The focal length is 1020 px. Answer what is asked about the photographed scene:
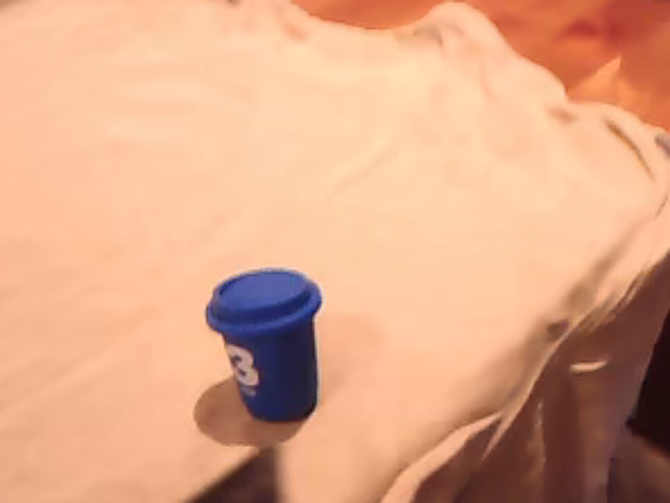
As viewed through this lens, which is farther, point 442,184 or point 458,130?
point 458,130

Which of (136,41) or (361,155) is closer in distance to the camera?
(361,155)

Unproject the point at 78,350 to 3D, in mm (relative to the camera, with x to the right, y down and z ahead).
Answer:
(-89, 34, 361)

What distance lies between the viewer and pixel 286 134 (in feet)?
1.631

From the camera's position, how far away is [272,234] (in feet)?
1.386

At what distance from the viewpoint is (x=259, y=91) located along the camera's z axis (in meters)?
0.535

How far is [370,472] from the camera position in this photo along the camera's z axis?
31.3 centimetres

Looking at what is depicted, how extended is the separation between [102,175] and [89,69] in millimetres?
116

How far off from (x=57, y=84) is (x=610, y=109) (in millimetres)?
281

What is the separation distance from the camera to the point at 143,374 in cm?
35.0

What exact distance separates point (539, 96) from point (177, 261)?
0.209m

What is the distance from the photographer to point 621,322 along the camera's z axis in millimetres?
426

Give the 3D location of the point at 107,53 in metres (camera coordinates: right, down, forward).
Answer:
(-0.125, -0.109, 0.573)

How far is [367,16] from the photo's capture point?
0.639 meters

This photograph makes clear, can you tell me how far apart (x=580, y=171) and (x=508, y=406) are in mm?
148

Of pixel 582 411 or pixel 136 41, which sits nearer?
pixel 582 411

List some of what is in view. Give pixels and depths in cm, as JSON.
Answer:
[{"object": "capsule", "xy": [265, 343], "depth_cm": 30.9}]

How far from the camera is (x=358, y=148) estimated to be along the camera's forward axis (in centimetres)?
48.5
